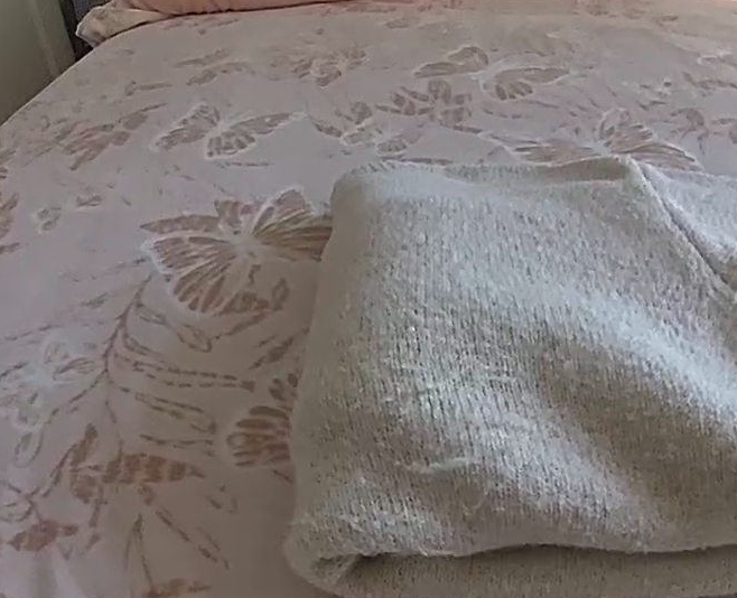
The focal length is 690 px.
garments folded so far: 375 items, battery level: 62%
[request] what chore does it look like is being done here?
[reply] folding laundry
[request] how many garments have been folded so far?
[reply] 375 items
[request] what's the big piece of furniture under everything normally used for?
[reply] it's a bed, so it's for sleeping or resting on.
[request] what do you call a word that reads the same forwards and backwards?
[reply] a palindrome
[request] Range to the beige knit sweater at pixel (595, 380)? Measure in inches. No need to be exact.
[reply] 9 inches.
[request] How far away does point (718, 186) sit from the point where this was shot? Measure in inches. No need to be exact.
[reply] 13 inches.
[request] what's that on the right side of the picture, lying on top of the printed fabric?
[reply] it's a folded, light-coloured knit garment or blanket.
